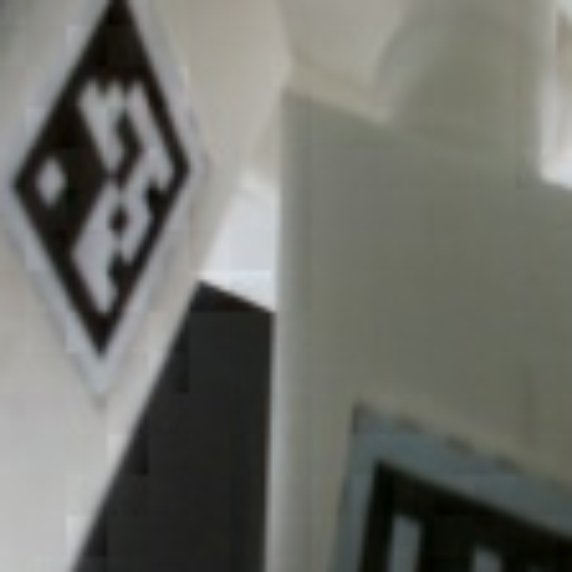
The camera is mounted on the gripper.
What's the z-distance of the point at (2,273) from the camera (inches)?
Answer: about 3.8 in
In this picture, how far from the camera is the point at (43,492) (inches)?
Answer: about 4.0 in
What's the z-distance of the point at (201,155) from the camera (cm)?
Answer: about 11.5 cm
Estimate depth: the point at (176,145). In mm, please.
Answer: about 112 mm
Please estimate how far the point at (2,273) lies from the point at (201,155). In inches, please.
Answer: about 1.1 in
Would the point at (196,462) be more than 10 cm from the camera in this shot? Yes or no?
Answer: yes
